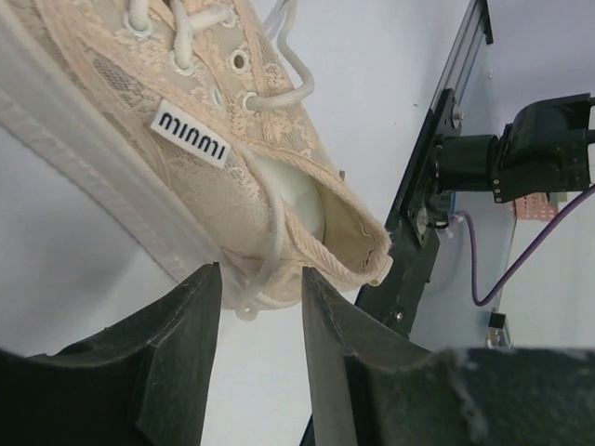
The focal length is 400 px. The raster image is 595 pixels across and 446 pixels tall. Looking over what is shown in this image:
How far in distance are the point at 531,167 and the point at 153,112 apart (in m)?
0.366

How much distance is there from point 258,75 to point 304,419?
0.248 m

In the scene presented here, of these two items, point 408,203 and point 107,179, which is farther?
point 408,203

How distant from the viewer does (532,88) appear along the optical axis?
677 millimetres

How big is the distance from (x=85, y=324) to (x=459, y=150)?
0.394 m

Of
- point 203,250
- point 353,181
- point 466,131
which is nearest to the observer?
point 203,250

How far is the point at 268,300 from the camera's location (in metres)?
0.179

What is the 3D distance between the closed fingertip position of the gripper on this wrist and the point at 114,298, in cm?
7.1

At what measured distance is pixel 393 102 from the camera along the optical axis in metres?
0.386

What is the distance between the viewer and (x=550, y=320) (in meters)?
2.225

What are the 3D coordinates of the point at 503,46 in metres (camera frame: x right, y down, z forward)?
(0.320, -0.274, 0.644)

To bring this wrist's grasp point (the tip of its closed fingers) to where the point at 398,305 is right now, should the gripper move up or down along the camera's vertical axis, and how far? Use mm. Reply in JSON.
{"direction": "down", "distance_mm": 66}

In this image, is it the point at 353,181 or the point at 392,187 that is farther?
the point at 392,187

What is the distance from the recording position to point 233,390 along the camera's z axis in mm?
234

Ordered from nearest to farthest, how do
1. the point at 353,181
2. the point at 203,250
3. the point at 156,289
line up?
the point at 203,250
the point at 156,289
the point at 353,181

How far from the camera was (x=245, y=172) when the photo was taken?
134mm

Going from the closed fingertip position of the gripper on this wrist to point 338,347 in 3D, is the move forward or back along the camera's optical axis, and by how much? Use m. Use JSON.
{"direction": "back", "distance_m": 0.073}

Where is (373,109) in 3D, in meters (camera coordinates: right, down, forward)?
(0.065, -0.098, 0.354)

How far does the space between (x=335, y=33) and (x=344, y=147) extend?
0.082m

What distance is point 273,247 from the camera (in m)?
0.149

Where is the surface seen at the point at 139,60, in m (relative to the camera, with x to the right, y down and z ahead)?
(-0.047, -0.048, 0.116)

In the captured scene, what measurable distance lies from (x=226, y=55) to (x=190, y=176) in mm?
45

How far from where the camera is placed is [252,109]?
152 mm

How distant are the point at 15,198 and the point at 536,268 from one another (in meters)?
2.704

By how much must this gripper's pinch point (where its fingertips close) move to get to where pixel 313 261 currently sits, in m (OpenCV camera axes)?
(0.019, -0.003, 0.012)

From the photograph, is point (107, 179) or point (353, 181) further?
point (353, 181)

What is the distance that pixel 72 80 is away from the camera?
0.114m
